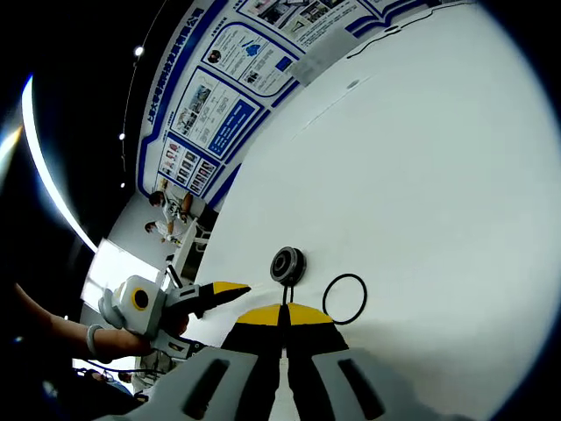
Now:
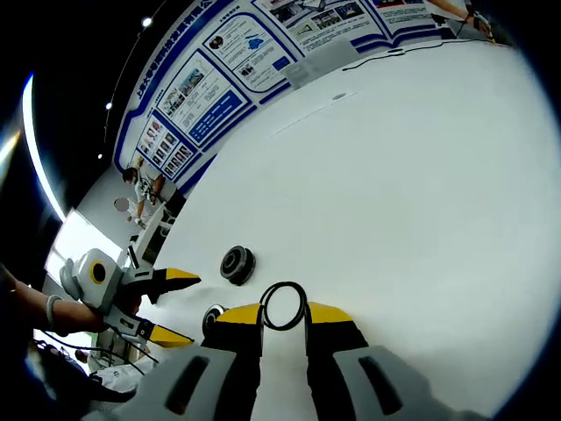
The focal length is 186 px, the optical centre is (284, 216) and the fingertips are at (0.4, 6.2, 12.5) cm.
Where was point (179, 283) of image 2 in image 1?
[228, 296]
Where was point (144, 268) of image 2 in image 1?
[188, 287]
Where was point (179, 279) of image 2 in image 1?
[227, 291]
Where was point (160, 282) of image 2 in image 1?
[208, 298]
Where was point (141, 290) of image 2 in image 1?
[187, 309]
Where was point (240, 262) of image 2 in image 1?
[292, 263]
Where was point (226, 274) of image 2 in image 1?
[278, 278]
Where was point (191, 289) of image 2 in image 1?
[241, 300]
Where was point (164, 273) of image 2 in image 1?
[211, 288]
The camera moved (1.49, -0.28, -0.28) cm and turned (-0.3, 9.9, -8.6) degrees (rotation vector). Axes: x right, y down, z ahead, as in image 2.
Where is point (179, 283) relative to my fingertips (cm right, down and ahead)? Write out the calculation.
Same point in image 1: (228, 296)
Lens distortion: too large to triangulate
Estimated depth ≈ 20.5 cm
Right of the camera ≈ -13.8 cm
Down from the camera ≈ 8.8 cm
Offset = (right, down, depth) - fingertips = (-13.8, 8.8, 20.5) - (0.4, 6.2, 12.5) = (-14.2, 2.6, 8.0) cm
Between the fingers? no
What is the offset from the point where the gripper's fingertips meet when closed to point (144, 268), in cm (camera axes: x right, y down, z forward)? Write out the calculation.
Same point in image 1: (188, 287)
Lens distortion: too large to triangulate
Estimated depth ≈ 20.7 cm
Right of the camera ≈ -20.4 cm
Down from the camera ≈ 7.6 cm
Offset = (right, down, depth) - fingertips = (-20.4, 7.6, 20.7) - (0.4, 6.2, 12.5) = (-20.8, 1.4, 8.2) cm
Between the fingers? no
